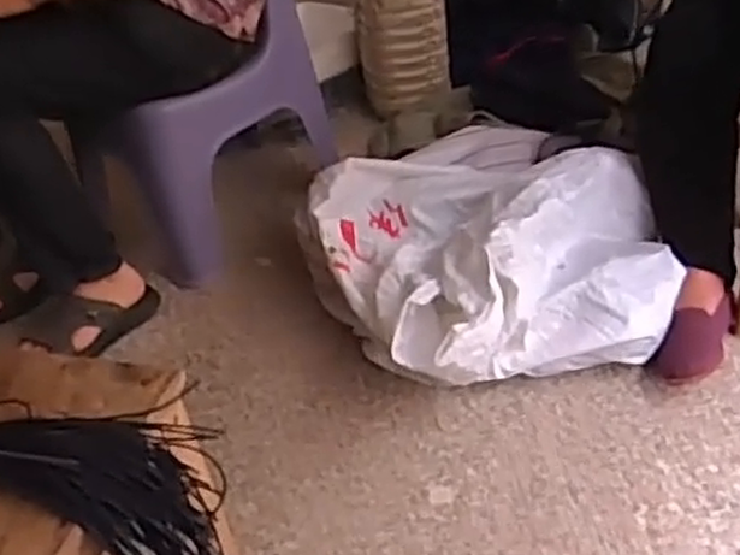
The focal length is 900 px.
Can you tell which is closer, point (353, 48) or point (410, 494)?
point (410, 494)

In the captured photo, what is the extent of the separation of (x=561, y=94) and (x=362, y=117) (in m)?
0.444

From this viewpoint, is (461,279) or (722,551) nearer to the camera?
(722,551)

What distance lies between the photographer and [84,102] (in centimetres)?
144.3

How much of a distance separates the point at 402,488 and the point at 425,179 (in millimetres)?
549

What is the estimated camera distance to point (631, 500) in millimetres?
1104

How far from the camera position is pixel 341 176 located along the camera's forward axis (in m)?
1.467

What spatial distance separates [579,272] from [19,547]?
0.869 metres

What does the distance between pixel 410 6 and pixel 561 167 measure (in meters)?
0.650

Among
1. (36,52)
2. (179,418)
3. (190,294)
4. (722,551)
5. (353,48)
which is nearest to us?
(179,418)

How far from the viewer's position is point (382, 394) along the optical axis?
4.273 feet

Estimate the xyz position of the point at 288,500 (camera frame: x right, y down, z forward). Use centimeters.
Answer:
(-10.6, 28.9, 116.6)

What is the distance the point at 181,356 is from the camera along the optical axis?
1.450 meters

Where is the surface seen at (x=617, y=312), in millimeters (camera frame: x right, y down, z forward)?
(339, 48, 1225)

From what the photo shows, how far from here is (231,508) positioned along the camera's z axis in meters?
1.157

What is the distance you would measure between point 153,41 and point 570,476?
35.29 inches

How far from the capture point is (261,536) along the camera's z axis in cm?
112.1

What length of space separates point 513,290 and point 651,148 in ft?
1.383

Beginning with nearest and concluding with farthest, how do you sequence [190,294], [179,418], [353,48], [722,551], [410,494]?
[179,418] < [722,551] < [410,494] < [190,294] < [353,48]

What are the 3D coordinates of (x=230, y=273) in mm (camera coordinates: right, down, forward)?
(-243, -6, 1577)

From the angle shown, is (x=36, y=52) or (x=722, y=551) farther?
(x=36, y=52)

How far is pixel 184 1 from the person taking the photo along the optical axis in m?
1.384

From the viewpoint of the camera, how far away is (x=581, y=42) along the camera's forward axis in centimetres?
201.6
